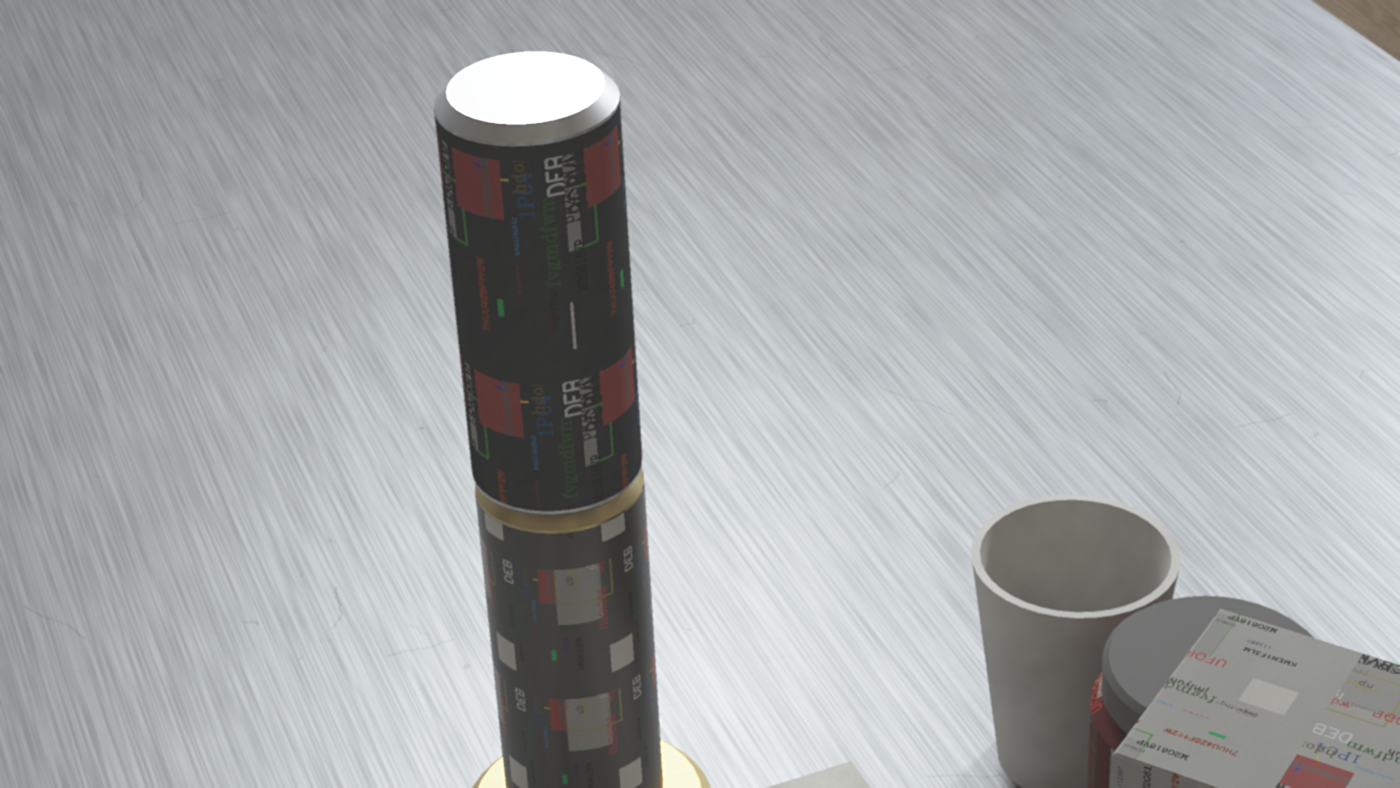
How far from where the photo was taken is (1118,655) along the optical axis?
876 millimetres

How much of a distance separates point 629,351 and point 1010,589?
0.221 meters

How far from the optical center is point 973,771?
3.232 ft

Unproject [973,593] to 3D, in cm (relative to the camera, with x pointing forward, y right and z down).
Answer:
(107.3, 10.7, 7.8)

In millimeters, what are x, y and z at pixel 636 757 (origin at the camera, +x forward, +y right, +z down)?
(896, -21, 118)

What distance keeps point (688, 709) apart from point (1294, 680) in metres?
0.356

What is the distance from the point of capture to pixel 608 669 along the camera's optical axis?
0.869 meters

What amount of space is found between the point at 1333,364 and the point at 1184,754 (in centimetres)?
55.2

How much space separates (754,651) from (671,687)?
1.47 inches

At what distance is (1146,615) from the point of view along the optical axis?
893 mm

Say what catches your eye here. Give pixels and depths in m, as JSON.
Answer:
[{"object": "cup", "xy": [1053, 645], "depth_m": 0.923}]

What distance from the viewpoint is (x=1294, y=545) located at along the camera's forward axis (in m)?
1.091

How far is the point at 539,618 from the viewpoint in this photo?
0.856 m

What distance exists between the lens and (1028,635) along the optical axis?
3.037 ft

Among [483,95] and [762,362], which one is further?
[762,362]

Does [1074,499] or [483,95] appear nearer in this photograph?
[483,95]

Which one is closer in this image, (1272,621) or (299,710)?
(1272,621)

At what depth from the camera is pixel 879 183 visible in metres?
1.356
